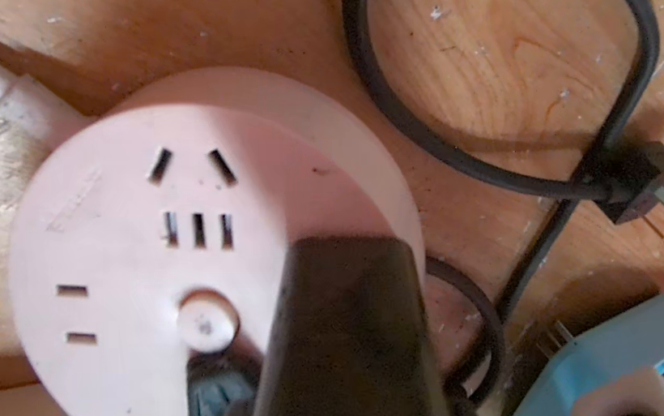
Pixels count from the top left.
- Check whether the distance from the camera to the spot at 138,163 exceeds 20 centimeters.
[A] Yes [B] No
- [B] No
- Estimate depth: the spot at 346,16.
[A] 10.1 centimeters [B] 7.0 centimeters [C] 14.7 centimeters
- [C] 14.7 centimeters
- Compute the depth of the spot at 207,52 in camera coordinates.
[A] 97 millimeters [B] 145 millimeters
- [B] 145 millimeters
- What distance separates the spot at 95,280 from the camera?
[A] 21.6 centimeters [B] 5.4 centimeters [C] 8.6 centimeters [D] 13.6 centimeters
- [D] 13.6 centimeters
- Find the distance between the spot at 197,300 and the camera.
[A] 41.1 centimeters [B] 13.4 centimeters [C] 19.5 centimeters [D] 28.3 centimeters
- [B] 13.4 centimeters
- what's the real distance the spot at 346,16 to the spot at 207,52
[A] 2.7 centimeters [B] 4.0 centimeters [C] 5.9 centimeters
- [B] 4.0 centimeters
